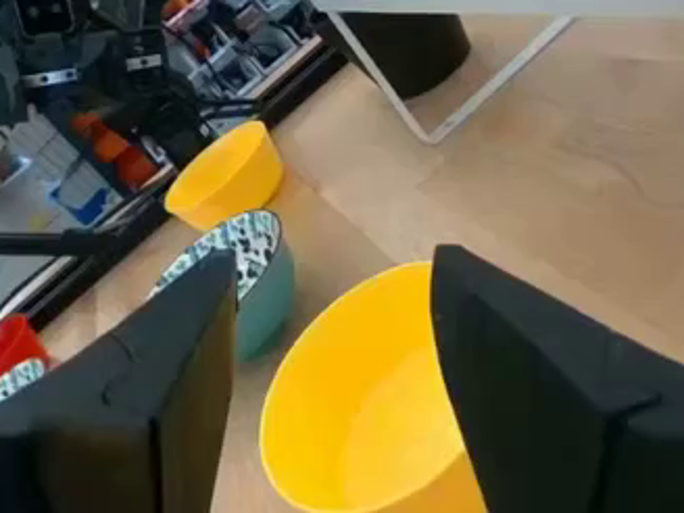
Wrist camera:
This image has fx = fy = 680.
Query: How far to the left or right of where the gripper is pointing is the yellow bowl at pixel <365, 457>?
(A) left 3.4 centimetres
(B) right 3.4 centimetres
Result: B
Query: From this vantage point, how far off is the yellow bowl at pixel <365, 457>?
(A) 30.0 centimetres
(B) 51.2 centimetres
(C) 17.6 centimetres
Result: A
Query: On the wrist camera, does the arm need to shift up or down to be pointed dead at the yellow bowl at pixel <365, 457>?
(A) down
(B) up
Result: A
